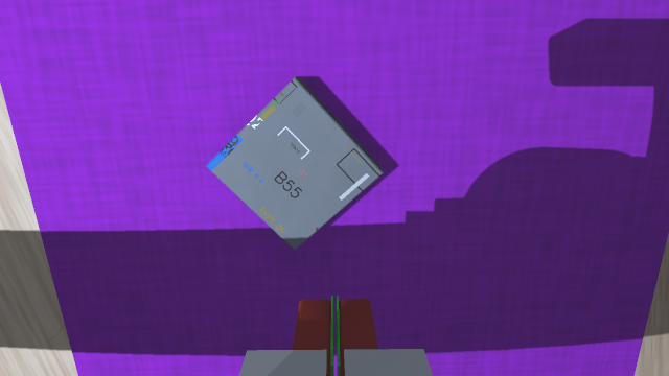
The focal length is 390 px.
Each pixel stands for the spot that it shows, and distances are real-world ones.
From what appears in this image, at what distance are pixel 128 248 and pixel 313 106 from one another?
15.7 cm

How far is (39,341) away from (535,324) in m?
0.35

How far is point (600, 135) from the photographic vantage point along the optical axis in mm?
238

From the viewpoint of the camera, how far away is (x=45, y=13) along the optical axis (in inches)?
8.49

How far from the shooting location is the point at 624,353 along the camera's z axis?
0.28 m

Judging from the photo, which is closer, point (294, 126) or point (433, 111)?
point (294, 126)

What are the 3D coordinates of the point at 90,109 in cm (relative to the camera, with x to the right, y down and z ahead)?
(-14.4, -4.7, 23.1)

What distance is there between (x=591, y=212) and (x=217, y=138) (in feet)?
0.79

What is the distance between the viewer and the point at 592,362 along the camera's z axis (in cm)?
28.8

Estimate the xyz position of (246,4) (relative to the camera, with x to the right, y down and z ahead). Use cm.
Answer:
(-4.9, -10.1, 21.5)

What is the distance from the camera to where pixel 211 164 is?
0.713ft

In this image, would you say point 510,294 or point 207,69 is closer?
point 207,69

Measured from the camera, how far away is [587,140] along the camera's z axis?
0.24 m

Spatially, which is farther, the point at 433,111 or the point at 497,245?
the point at 497,245

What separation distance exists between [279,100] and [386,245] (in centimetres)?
11.7

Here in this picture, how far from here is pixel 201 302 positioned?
0.27 m

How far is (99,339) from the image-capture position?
0.28m
